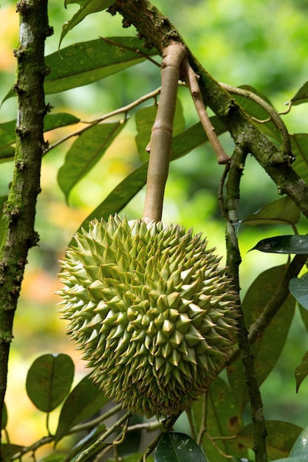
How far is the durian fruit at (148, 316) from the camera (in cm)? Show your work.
Edges: (151, 222), (151, 417)
True size ≈ 16.4 cm
Size in the image = 417 - 222 = 195 px
Focal length ≈ 1690 px
Distance from the camera = focal length * true size / size in the image = 1690 * 16.4 / 195 = 142.1 cm
